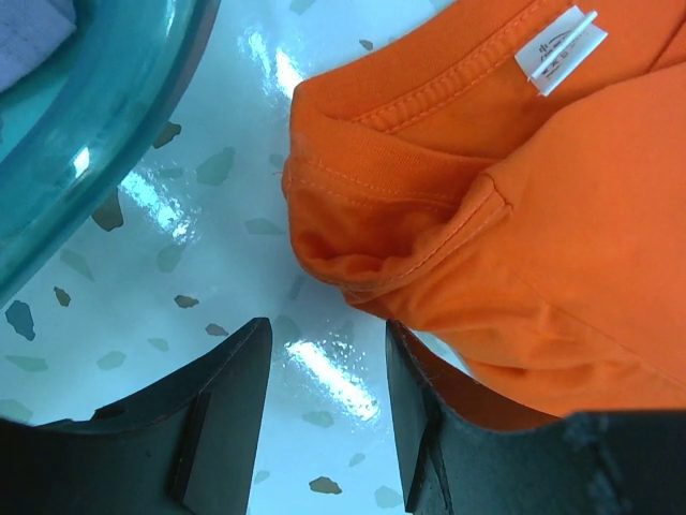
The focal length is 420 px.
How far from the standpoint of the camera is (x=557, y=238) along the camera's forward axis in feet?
0.556

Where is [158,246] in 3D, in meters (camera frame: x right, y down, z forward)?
(-0.072, -0.006, 0.156)

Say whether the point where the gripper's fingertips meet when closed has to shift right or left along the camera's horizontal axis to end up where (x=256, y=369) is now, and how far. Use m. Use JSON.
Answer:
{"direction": "left", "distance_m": 0.019}

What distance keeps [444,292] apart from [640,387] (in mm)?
109

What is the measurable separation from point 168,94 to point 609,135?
0.534ft

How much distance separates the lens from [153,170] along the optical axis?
14.9 centimetres

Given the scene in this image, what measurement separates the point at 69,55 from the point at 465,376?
0.513ft

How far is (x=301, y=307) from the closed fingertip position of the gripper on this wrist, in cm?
2.3

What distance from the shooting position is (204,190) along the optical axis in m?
0.153

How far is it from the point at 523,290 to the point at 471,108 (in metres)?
0.075

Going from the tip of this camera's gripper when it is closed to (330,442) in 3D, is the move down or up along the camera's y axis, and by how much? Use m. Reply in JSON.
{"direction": "down", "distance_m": 0.056}

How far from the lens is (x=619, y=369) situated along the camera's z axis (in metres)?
0.183

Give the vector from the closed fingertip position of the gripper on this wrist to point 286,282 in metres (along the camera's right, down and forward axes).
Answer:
(-0.017, -0.016, 0.016)

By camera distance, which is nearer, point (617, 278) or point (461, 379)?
point (461, 379)

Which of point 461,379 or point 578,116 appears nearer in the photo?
point 461,379

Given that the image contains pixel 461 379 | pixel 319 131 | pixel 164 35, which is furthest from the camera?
pixel 319 131

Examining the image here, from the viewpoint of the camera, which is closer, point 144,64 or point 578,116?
point 144,64

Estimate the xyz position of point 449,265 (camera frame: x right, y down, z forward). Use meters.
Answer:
(0.038, 0.002, 0.158)

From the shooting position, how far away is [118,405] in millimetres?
76

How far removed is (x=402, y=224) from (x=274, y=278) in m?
0.053

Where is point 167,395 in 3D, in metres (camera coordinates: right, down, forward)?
(-0.036, 0.026, 0.081)

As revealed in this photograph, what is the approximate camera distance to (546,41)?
15.1cm

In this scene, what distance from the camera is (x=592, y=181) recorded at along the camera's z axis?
166 millimetres

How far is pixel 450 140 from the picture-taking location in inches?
6.14

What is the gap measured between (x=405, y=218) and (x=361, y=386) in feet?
0.247

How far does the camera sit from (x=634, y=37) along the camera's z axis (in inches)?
6.21

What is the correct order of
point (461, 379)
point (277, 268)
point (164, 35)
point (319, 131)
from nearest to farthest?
point (164, 35), point (461, 379), point (319, 131), point (277, 268)
